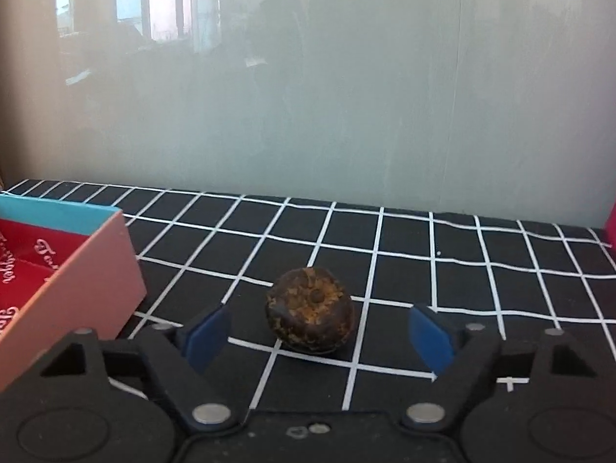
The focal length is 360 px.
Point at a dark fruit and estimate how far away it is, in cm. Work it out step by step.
Position in the image: (310, 313)
Endpoints: (280, 278), (341, 346)
Size in pixels = sqrt((341 - 280)^2 + (346 - 278)^2) = 91 px
Actual size ≈ 4.4 cm
Distance from the camera = focal length * actual size / size in pixels = 360 * 4.4 / 91 = 17.4 cm
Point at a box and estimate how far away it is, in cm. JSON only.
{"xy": [48, 286], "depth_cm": 11.6}
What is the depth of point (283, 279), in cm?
17.5
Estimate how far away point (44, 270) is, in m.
0.204
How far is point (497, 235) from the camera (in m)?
0.257
